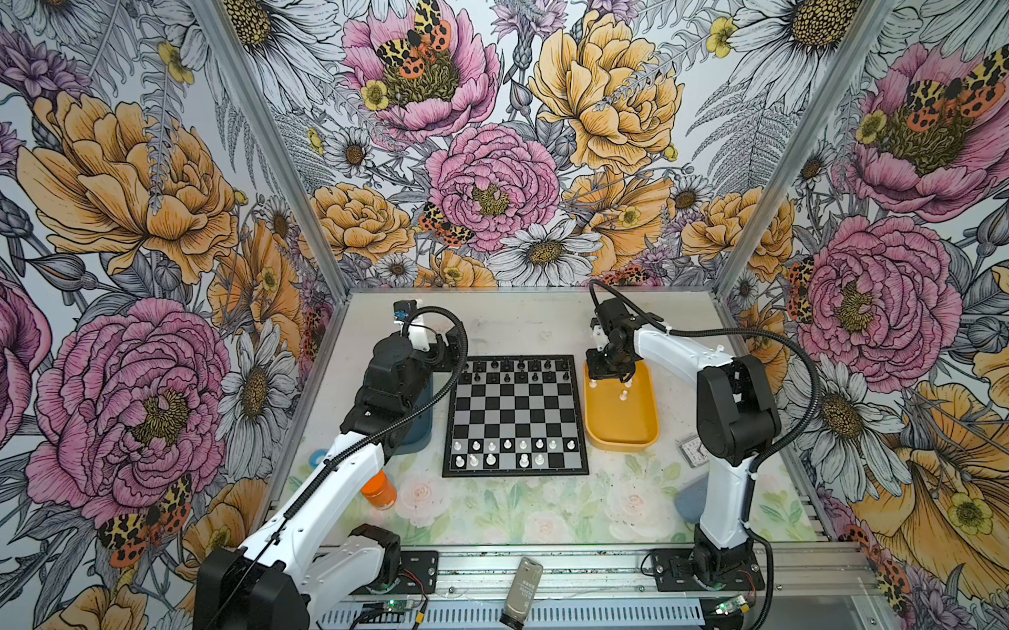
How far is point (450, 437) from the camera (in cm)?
90.7
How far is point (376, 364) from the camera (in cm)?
56.5
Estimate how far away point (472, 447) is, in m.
0.887
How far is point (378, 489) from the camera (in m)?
0.761
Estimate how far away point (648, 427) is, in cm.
94.1
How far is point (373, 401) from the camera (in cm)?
61.0
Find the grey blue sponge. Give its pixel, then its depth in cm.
(691, 500), 83.4 cm
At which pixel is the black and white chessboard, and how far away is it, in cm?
(525, 419), 93.9 cm
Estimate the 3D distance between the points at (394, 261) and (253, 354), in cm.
46.9
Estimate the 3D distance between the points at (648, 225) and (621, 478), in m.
0.664
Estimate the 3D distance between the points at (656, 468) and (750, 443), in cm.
36.7
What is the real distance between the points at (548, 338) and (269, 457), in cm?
74.0
